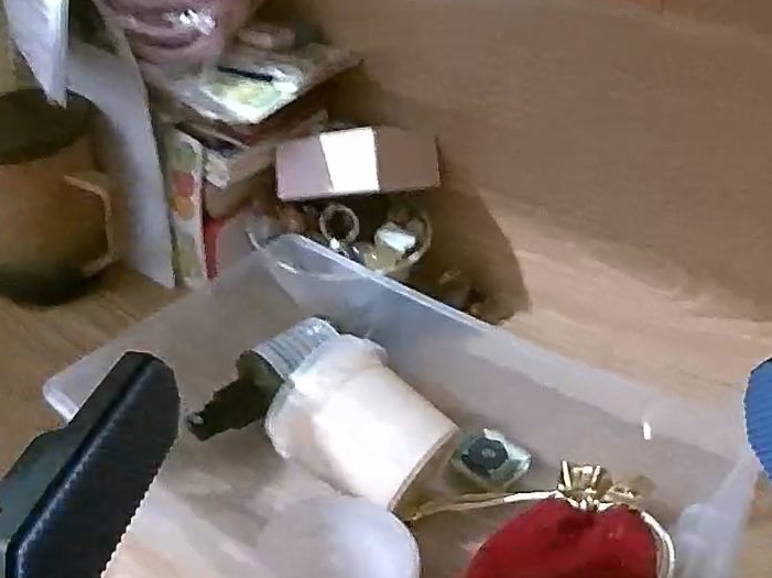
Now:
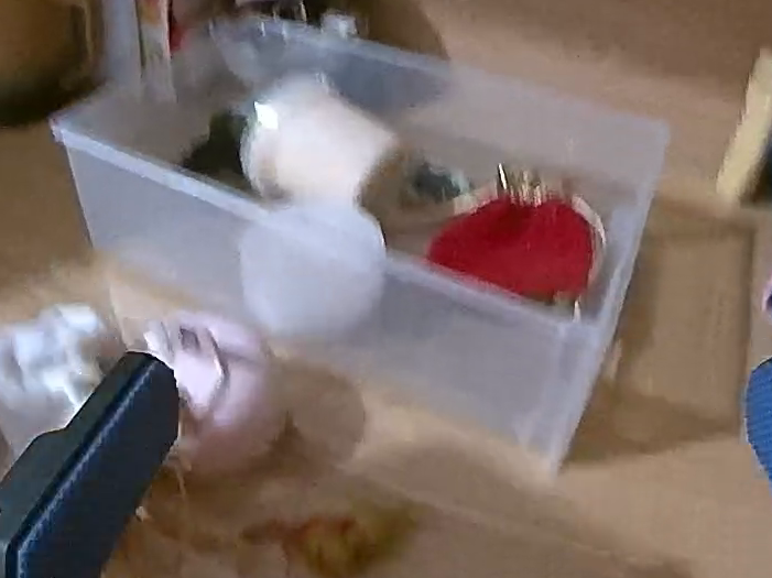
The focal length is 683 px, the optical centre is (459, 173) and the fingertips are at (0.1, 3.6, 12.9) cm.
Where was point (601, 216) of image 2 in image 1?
[672, 527]
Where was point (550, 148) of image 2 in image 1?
[624, 431]
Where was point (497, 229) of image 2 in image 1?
[554, 537]
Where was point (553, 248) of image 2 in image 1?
[616, 565]
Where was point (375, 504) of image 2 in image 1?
out of view
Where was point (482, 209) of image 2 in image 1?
[541, 510]
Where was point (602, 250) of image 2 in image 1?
[670, 570]
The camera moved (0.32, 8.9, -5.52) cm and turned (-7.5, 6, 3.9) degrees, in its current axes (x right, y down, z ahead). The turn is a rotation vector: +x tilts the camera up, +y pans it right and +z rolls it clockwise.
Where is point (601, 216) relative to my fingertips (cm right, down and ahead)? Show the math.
Same point in image 1: (672, 527)
Lens distortion: too large to triangulate
Estimated depth ≈ 37.2 cm
Right of the camera ≈ 7.9 cm
Down from the camera ≈ 2.4 cm
Offset = (right, down, depth) - fingertips = (7.9, 2.4, 37.2) - (0.1, 3.6, 12.9) = (7.8, -1.2, 24.3) cm
Would closing now pinch that exact spot? no
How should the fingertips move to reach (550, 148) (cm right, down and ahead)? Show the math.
Same point in image 1: (624, 431)
Lens distortion: too large to triangulate
Estimated depth ≈ 36.4 cm
Right of the camera = (x - centre x) × depth / focal length = (550 - 459) × 36.4 / 683 = 4.8 cm
Down from the camera = (y - centre y) × depth / focal length = (148 - 173) × 36.4 / 683 = -1.3 cm
Offset = (right, down, depth) - fingertips = (4.8, -1.3, 36.4) - (0.1, 3.6, 12.9) = (4.7, -4.9, 23.5) cm
Would closing now pinch that exact spot? no
